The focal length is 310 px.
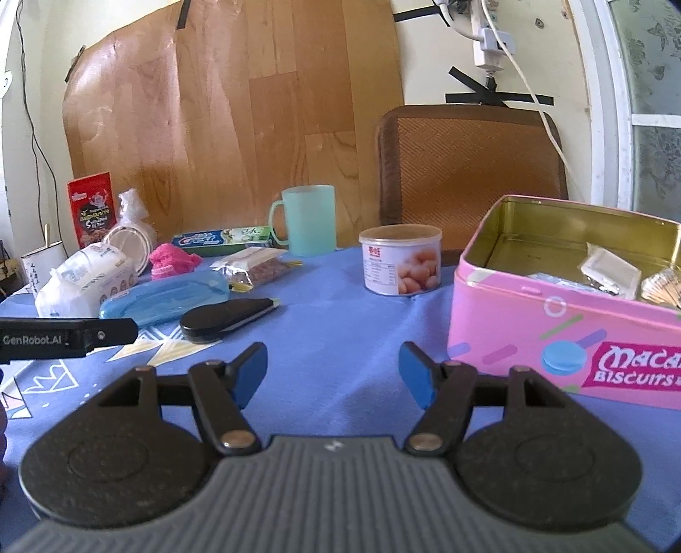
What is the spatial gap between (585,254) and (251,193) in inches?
21.80

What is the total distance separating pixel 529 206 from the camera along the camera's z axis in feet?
1.223

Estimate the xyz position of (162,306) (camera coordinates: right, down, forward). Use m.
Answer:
(-0.167, 0.033, 0.283)

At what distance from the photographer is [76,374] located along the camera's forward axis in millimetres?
198

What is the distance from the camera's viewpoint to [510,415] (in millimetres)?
60

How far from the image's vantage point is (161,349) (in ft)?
0.782

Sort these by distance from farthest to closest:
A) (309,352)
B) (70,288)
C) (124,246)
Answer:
1. (124,246)
2. (70,288)
3. (309,352)

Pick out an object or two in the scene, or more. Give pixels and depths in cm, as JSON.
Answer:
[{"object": "open pink biscuit tin", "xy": [566, 319], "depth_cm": 13.5}]

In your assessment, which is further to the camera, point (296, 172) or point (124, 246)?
point (296, 172)

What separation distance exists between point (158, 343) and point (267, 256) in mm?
164

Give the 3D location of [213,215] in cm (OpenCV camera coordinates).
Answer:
(-22.8, -11.1, 58.2)

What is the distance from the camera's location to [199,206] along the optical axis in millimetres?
578

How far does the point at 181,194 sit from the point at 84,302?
1.184 feet

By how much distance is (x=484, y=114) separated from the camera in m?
0.448

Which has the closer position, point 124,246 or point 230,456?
point 230,456

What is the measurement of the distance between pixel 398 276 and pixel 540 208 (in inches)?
10.09

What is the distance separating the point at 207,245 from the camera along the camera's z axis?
0.518m

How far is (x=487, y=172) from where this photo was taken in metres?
0.471
